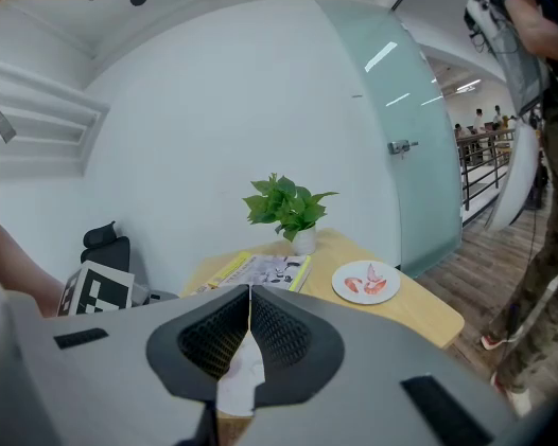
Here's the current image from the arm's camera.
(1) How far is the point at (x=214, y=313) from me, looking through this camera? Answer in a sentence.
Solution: The camera is 71 mm from the point at (x=214, y=313).
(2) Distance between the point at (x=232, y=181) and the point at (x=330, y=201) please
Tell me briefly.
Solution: Roughly 611 mm.
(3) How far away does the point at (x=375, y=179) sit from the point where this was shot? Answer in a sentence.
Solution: The depth is 973 mm.
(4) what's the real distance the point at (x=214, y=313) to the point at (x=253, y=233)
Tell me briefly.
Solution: About 925 mm apart.
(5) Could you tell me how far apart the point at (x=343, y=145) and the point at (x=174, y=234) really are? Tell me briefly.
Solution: Just about 1249 mm.
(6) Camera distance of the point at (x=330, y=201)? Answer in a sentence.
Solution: That's 983 mm.
